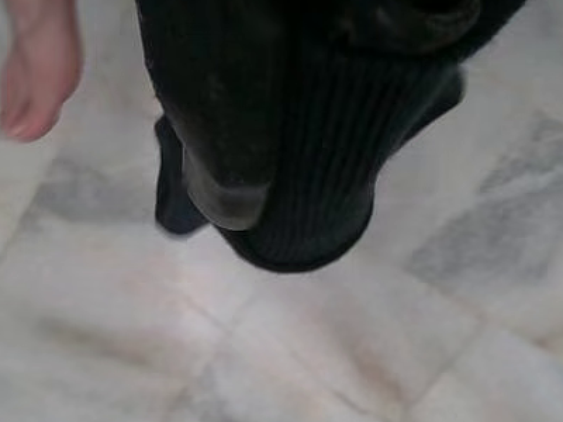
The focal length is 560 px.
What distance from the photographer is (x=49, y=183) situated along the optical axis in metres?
0.70

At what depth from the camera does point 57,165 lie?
69.6 cm

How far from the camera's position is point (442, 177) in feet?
2.34

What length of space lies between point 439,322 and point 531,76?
1.019 ft

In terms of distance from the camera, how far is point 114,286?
73.0 centimetres

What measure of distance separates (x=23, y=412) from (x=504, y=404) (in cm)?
67.9

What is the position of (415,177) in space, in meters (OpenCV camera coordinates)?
(0.162, -0.039, 0.711)

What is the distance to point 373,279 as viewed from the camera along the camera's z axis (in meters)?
0.74

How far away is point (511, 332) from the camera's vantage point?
0.74 m

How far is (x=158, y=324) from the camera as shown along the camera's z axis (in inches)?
29.30

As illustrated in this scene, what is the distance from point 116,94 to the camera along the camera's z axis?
679mm

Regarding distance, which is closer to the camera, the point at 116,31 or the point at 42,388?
the point at 116,31

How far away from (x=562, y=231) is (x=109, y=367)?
24.28 inches

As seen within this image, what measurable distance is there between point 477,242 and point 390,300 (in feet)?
0.42

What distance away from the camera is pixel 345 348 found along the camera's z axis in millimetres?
756

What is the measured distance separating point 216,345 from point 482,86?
45.6 cm

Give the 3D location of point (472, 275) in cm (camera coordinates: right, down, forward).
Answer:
(23.9, 8.2, 73.1)

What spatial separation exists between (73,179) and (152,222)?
0.11 meters

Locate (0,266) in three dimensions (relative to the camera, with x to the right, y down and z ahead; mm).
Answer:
(-379, 74, 728)
